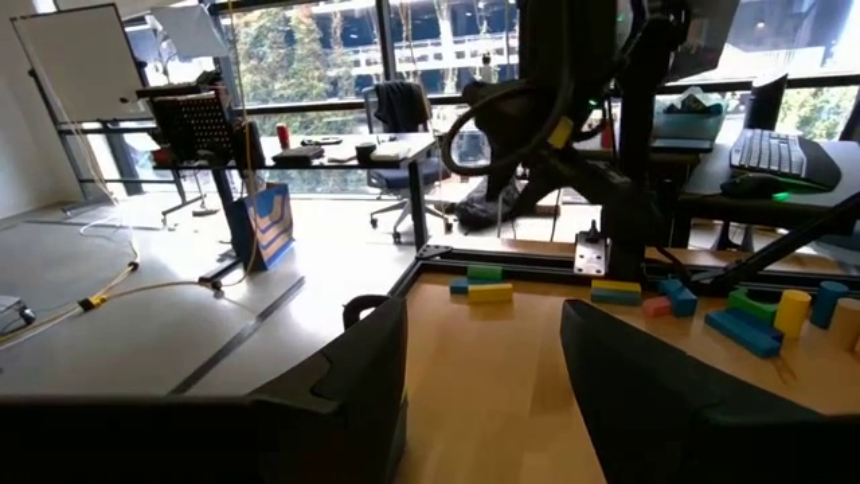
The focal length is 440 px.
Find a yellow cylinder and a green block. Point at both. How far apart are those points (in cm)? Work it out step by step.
Yellow cylinder: at (793, 309), depth ≈ 57.1 cm
Green block: at (762, 311), depth ≈ 59.8 cm
Offset in the image plane ≈ 2.2 cm
Depth offset = 59.8 − 57.1 = 2.7 cm
Straight-line distance = √(offset in the image plane² + depth offset²) = √(2.2² + 2.7²) = 3.5 cm
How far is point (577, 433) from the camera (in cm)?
46.8
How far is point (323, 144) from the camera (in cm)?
251.7
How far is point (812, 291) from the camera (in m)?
0.657
